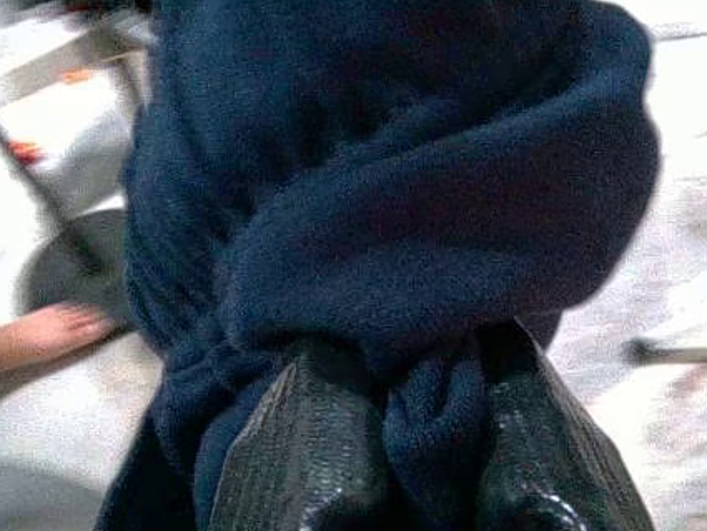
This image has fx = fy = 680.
The point at <441, 132> sits 0.079m from the camera.
The estimated depth of the point at <418, 25> from the camera is 0.077m.
Checking the point at <190, 167> against the point at <315, 403>, the one with less depth is the point at <315, 403>.
Given the point at <593, 451> and the point at <237, 395>, the farther one from the lens is the point at <237, 395>.
The point at <7, 342> appears at a camera distance of 1.019m.
The distance from the point at <190, 167> to the point at <7, 342> is 1.050m.
